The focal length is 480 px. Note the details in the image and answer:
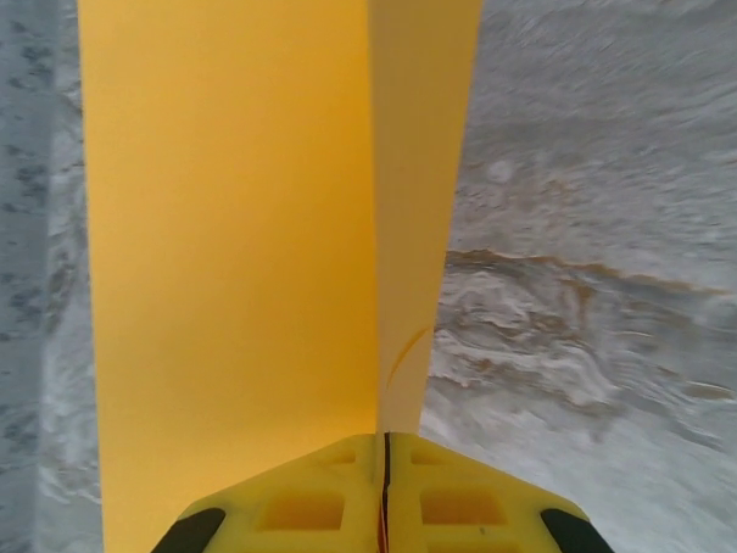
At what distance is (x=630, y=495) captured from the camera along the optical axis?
6.90 inches

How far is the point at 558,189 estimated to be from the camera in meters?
0.195

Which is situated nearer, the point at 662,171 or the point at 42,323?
the point at 662,171

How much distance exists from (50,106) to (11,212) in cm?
10.0

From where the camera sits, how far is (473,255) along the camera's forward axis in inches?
8.31

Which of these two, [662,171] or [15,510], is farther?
[15,510]

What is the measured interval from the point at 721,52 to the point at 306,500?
204 mm

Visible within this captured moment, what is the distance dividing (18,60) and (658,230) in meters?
0.515

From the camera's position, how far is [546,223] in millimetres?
196

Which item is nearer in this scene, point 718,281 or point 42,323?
point 718,281

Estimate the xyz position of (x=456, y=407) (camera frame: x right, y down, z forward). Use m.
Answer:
(0.039, 0.058, 0.211)

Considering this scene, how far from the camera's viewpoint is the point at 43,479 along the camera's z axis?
366 mm

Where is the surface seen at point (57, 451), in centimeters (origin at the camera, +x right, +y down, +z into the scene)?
(-23.4, 13.2, 35.9)

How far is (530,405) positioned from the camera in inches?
7.67

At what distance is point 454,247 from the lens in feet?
0.708

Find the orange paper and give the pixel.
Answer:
(236,233)

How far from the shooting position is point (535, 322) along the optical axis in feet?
0.644

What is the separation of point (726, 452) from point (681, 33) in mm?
153
